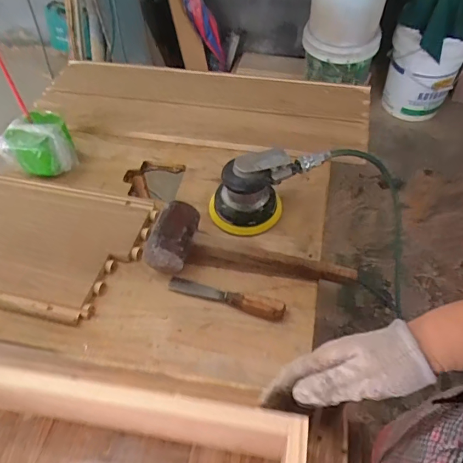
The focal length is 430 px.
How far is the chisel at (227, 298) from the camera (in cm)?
59.4
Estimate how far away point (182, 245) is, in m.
0.583
